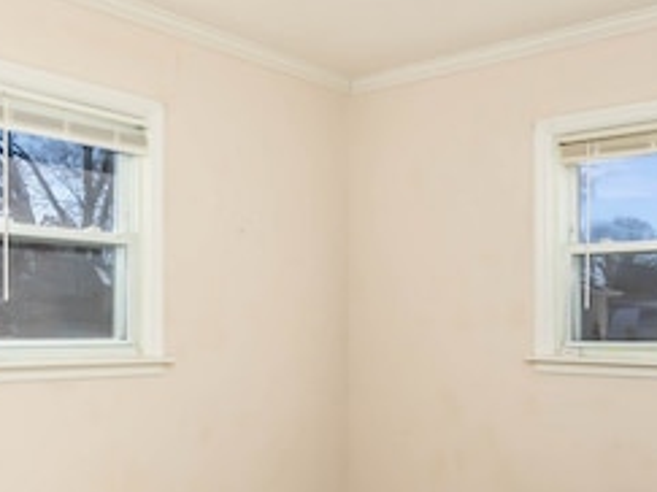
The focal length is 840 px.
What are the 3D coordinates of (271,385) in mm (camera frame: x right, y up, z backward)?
(-269, -660, -3897)

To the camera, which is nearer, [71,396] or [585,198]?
[71,396]

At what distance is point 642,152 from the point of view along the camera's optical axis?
3.54 m

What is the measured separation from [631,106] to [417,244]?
3.72 feet

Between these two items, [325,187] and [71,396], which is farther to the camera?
[325,187]

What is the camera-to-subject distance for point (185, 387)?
3.49 m

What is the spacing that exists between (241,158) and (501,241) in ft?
4.02

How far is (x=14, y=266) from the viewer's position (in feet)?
9.90

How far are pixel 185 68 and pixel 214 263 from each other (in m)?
0.82

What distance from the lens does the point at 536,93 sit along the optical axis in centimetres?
380

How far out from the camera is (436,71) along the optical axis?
4.12 metres

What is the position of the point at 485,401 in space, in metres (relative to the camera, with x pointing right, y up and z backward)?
(0.71, -0.72, -3.82)

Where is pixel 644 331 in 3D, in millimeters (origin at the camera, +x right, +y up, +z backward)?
(1313, -365, -3529)

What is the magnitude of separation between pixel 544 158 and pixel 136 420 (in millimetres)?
2061

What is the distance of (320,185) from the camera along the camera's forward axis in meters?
4.25

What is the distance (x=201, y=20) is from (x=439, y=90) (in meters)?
1.19

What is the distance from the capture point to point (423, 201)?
13.5 feet

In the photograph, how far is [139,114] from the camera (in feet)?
11.2

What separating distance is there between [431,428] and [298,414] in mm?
641

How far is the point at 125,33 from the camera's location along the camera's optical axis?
3.38m

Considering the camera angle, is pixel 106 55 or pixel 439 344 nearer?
pixel 106 55
